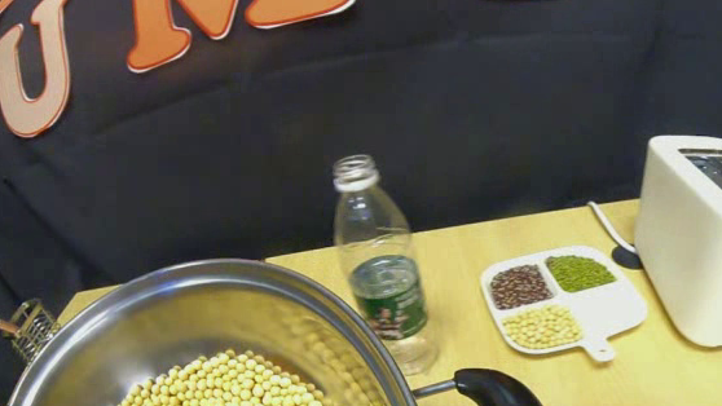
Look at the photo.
### Can you tell how far the spot at pixel (x=256, y=225) is from the camera?
It's roughly 673 mm from the lens.

### Does the camera see the spot at pixel (x=412, y=140) from a shorter distance than the spot at pixel (x=405, y=245)?
no

### Depth estimate for the spot at pixel (x=503, y=230), please.
I'd say 538 mm.

### distance from camera to the spot at pixel (x=381, y=182)?
The spot at pixel (x=381, y=182) sits about 638 mm away.

### For this image, determine the depth of the spot at pixel (x=608, y=184).
Maybe 623 mm.

### Between the spot at pixel (x=381, y=182) and the spot at pixel (x=412, y=140), what's the distance?
Roughly 89 mm in a straight line.

